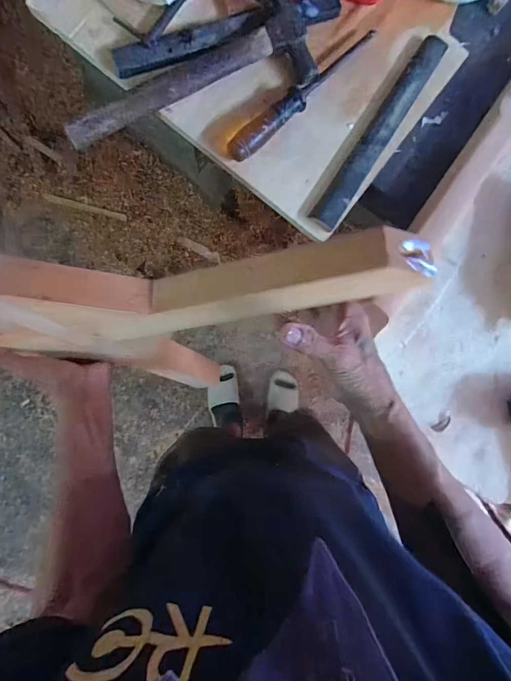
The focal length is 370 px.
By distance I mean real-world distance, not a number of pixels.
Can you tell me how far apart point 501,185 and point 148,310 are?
0.506 m

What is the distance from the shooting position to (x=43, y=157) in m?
1.208

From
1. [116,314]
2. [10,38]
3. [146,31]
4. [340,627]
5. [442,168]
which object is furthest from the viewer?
[10,38]

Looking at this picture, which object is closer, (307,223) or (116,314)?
(116,314)

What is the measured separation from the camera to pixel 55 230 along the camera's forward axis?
125.4 cm

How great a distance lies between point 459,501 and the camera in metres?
0.327

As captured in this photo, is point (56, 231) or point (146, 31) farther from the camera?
point (56, 231)

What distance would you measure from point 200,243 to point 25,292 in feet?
3.207

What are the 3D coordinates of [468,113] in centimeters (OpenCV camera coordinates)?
(30.9, -33.0, 53.3)

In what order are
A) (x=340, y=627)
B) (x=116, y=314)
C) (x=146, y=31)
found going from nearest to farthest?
1. (x=340, y=627)
2. (x=116, y=314)
3. (x=146, y=31)

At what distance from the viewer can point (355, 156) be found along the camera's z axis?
0.496m

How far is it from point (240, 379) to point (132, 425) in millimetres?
404

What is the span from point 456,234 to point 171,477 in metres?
0.535

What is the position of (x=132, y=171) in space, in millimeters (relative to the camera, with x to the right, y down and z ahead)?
(-408, -562, 1219)

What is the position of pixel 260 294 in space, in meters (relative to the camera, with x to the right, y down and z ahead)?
(0.005, -0.043, 0.347)

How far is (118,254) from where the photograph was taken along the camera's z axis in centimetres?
129.2

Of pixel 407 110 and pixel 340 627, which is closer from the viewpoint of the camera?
pixel 340 627

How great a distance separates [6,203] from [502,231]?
56.11 inches

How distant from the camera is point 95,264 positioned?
4.224 feet

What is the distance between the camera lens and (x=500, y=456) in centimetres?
50.9

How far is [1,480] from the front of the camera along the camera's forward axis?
47.88 inches

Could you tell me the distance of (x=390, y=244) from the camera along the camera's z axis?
305 mm

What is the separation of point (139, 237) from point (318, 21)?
3.052 feet
